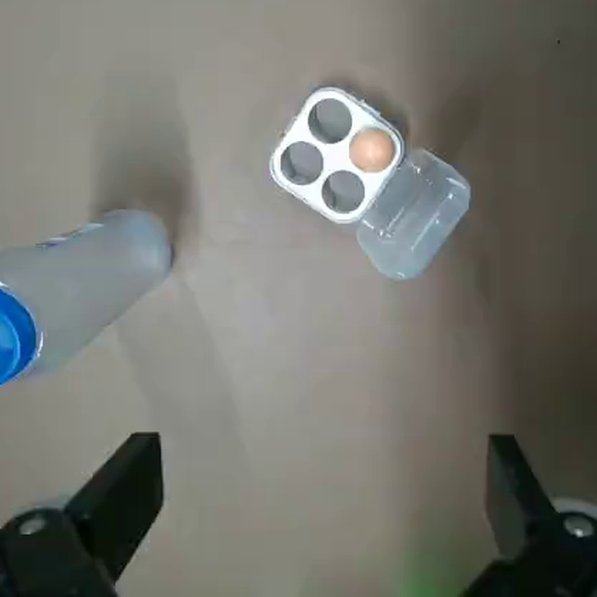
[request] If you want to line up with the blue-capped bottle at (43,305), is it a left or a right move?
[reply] Left.
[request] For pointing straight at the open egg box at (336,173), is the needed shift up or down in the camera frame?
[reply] Up.
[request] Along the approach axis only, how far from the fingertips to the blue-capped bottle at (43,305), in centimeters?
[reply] 19.2 centimeters.
